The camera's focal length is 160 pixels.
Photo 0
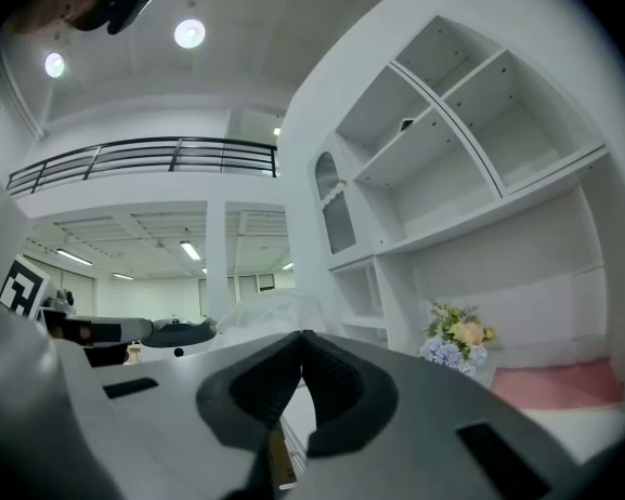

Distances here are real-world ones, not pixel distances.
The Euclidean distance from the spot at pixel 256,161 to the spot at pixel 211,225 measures 1.44 m.
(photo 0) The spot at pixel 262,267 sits 5.02 m from the camera.
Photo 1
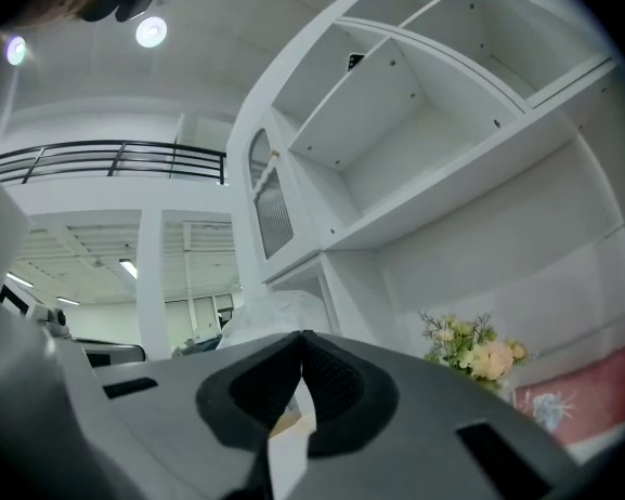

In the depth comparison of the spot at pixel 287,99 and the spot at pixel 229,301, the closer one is the spot at pixel 287,99.
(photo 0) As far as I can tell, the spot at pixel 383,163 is 0.55 m from the camera.
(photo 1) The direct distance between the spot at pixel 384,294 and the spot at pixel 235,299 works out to 5.94 m.
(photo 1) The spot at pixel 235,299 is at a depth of 5.34 m.
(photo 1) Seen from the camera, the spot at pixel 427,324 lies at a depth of 0.28 m.
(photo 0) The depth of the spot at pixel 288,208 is 1.96 m.
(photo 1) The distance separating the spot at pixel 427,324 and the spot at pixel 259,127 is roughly 0.82 m.
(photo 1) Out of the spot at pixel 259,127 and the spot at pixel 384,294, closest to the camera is the spot at pixel 384,294.
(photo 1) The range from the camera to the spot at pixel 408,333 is 0.41 m.
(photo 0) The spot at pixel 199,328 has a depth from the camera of 0.76 m.
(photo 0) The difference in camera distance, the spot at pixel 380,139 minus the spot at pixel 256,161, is -1.70 m.
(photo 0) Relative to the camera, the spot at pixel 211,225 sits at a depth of 1.62 m.
